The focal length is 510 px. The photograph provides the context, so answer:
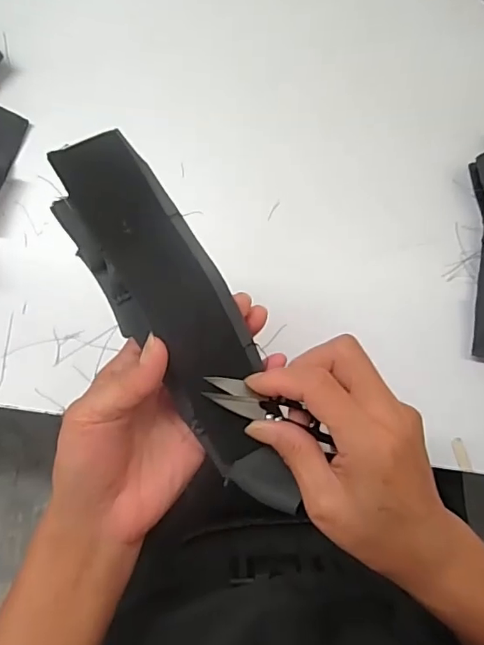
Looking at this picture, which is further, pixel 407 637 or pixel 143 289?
pixel 407 637

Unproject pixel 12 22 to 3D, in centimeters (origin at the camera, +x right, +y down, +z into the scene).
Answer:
(-19.9, -26.1, 43.7)

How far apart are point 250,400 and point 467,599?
136mm

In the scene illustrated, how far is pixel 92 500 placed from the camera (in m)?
0.25

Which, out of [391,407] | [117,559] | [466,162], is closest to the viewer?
[391,407]

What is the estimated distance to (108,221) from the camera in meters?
0.24

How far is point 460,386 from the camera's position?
422 mm

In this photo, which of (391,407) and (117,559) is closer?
(391,407)

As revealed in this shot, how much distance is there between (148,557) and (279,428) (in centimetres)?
21.3

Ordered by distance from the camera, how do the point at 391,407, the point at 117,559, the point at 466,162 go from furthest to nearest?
the point at 466,162
the point at 117,559
the point at 391,407

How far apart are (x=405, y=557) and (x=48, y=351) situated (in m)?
0.30

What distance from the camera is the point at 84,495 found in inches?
9.83

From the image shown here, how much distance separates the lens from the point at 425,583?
242 millimetres

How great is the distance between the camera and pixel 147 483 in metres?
0.27

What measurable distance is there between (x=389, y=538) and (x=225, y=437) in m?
0.09

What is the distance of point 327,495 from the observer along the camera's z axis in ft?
0.78

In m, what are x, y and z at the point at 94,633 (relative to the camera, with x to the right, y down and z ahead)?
(-0.073, 0.155, 0.263)

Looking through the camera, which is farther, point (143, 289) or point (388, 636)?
point (388, 636)

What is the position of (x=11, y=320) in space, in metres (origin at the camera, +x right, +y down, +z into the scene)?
(-0.185, -0.002, 0.415)

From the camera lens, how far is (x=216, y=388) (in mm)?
264

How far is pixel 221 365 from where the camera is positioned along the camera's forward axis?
0.871 feet

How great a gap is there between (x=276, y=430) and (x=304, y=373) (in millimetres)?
37

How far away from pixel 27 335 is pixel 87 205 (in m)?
0.21
